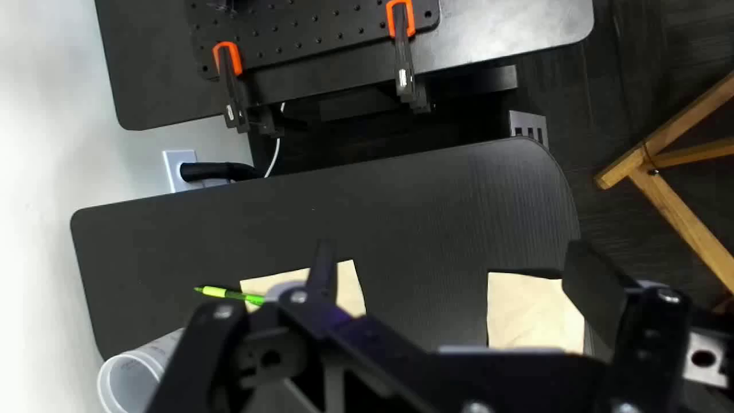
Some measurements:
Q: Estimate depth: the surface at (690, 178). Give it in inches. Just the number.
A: 54.7
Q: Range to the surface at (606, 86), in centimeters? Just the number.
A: 142.6
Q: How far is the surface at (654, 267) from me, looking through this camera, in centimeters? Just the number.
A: 144.7
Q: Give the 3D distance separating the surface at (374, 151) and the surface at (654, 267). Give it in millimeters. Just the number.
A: 1058
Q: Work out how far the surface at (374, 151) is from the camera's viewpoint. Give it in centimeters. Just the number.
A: 161.4
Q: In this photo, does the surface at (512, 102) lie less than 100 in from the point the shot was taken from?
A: yes
